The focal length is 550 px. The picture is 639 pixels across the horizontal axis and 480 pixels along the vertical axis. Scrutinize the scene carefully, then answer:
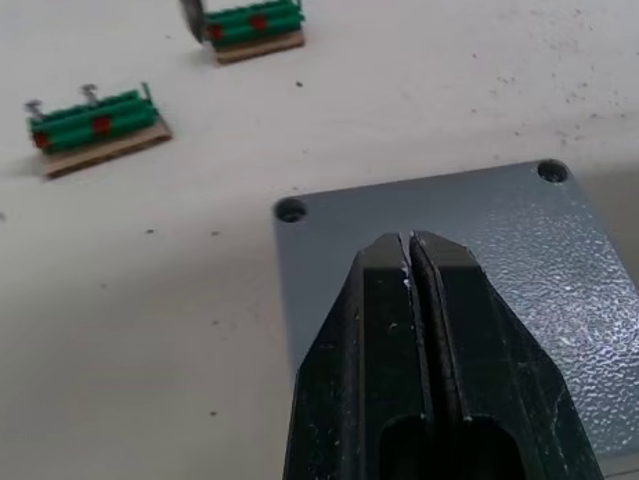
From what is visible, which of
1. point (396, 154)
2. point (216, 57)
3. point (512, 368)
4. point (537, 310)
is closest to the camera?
point (512, 368)

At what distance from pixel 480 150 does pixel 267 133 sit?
9.3cm

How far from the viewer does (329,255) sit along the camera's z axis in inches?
5.26

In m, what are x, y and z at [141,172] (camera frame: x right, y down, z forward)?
(-0.074, -0.029, 0.232)

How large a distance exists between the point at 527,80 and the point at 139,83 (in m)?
0.188

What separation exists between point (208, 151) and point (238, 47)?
0.224 feet

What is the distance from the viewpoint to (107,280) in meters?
0.203

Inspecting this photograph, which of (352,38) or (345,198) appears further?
(352,38)

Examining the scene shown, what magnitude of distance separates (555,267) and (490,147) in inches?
4.63

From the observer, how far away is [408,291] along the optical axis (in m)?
0.075

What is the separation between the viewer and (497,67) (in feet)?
0.843

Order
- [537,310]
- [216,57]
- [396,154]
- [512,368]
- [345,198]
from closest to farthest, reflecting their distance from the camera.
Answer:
[512,368], [537,310], [345,198], [396,154], [216,57]

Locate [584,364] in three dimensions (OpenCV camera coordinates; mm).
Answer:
(54, 26, 110)

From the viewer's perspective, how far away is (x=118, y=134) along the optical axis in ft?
0.777

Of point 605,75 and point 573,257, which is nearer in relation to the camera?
point 573,257

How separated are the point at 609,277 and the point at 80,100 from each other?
242mm

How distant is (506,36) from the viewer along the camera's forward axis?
0.889ft

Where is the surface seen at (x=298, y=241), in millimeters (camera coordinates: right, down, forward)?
(-5, 0, 137)

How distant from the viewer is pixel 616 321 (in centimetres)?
11.2

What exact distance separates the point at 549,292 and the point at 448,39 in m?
0.195

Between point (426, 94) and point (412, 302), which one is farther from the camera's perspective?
point (426, 94)

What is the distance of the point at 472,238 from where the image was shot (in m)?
0.128

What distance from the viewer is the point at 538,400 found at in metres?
0.060
